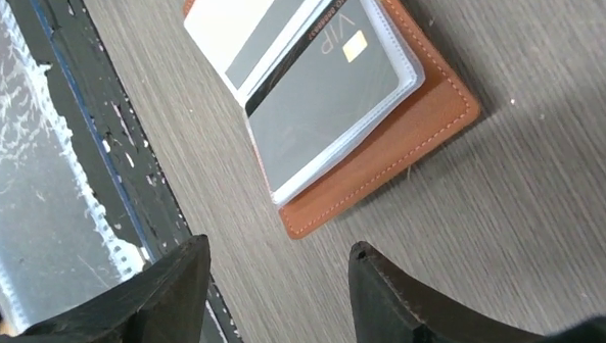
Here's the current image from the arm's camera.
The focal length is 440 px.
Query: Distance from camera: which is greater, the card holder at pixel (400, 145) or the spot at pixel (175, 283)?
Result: The card holder at pixel (400, 145).
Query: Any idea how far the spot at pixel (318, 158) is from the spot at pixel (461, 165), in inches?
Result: 2.3 inches or so.
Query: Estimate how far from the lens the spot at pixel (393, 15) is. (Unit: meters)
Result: About 0.172 meters.
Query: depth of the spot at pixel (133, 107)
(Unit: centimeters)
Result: Roughly 32.5 centimeters from the viewpoint.
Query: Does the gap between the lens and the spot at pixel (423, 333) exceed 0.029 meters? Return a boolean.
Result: True
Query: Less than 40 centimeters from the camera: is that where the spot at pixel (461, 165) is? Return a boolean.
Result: True
